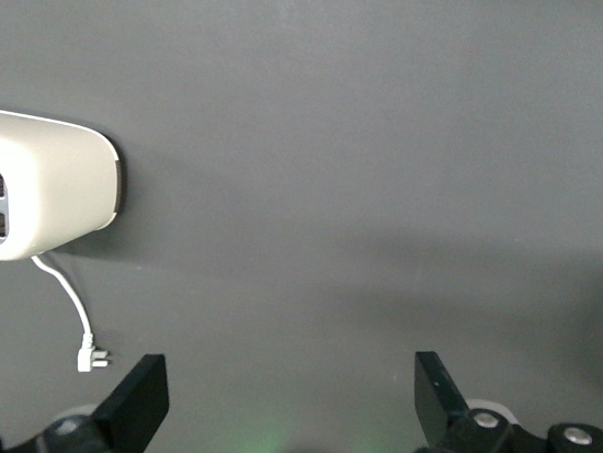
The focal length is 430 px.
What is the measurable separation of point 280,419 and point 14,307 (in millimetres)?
432

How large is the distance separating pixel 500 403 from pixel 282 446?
327 mm

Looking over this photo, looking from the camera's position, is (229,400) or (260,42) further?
(229,400)

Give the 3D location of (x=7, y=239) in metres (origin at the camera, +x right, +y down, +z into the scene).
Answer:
(-0.292, 0.013, 0.431)

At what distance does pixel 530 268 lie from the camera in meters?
0.525

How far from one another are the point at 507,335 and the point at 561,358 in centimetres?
8.0

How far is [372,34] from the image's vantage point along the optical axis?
1.576 feet

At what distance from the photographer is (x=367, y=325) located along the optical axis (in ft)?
1.893

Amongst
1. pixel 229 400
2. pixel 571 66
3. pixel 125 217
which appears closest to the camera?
pixel 571 66

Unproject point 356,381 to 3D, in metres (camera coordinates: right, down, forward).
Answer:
(0.079, 0.219, 0.602)

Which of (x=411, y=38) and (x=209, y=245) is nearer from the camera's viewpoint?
(x=411, y=38)

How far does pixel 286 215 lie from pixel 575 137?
35.7 cm

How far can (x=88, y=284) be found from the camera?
623 mm

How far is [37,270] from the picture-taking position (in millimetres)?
629

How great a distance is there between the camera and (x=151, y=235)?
0.588m

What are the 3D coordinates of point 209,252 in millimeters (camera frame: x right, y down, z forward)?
(-124, 35, 582)

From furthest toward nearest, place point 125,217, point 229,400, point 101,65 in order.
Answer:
point 229,400 → point 125,217 → point 101,65

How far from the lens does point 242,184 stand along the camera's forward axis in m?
0.550

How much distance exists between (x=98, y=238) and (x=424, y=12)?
0.511 meters

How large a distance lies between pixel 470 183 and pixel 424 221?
0.234 feet

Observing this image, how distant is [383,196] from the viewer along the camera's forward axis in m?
0.528

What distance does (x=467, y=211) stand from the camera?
1.697 ft

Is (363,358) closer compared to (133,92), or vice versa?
(133,92)
